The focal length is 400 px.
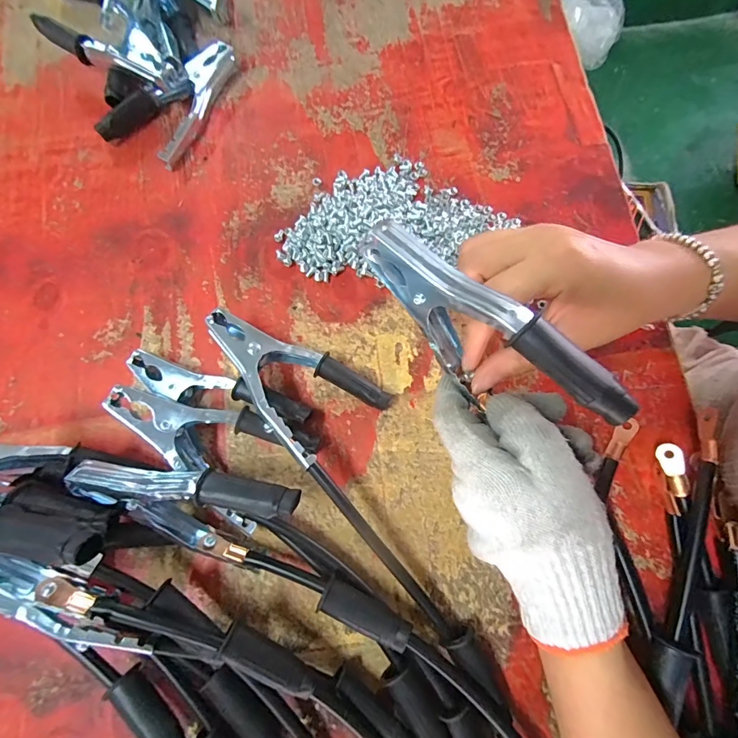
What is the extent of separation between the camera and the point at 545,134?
38.0cm

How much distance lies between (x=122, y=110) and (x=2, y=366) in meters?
0.25

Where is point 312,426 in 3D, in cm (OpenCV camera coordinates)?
(-4.4, 4.5, 31.3)

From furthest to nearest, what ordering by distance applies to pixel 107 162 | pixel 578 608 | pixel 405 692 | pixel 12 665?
1. pixel 107 162
2. pixel 12 665
3. pixel 405 692
4. pixel 578 608

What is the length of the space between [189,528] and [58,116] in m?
0.44

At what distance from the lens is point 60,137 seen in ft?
1.31

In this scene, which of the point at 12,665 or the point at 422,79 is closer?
the point at 12,665

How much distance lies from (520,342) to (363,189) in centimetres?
24.2

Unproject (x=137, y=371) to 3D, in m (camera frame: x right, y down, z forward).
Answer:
(-0.179, 0.002, 0.311)

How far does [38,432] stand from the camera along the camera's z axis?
320 mm

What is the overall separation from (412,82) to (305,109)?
0.11 metres

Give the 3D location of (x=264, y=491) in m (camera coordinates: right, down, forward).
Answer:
(-0.064, 0.075, 0.246)

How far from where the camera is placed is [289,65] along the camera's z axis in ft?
1.35

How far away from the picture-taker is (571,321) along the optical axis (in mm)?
211

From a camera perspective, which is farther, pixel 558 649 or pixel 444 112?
pixel 444 112

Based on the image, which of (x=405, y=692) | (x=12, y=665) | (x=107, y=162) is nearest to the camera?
(x=405, y=692)

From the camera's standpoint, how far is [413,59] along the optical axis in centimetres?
41.4

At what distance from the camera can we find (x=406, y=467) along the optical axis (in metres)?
0.30

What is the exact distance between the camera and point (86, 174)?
384 mm

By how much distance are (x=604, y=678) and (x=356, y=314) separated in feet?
0.89

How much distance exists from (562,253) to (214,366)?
10.43 inches

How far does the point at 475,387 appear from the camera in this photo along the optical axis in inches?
8.98

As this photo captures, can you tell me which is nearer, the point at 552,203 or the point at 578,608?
the point at 578,608
